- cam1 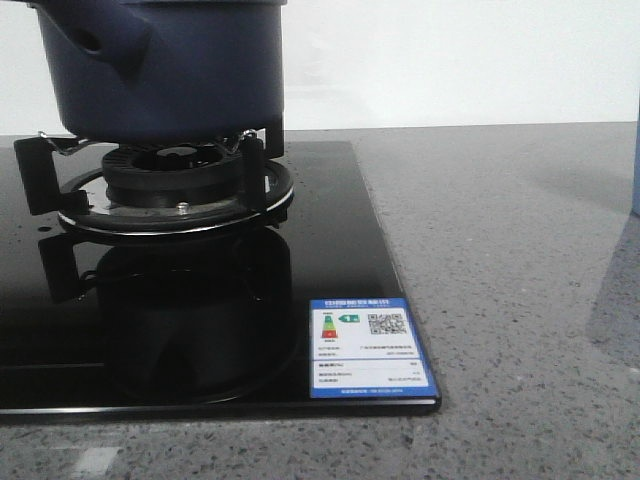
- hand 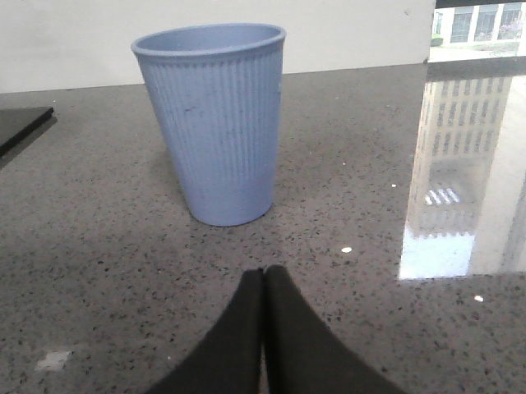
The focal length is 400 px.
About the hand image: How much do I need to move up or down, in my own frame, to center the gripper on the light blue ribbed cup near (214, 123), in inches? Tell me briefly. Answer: About 1.2 inches up.
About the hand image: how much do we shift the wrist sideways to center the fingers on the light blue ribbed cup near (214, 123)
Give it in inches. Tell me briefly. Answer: Probably 1.0 inches to the left.
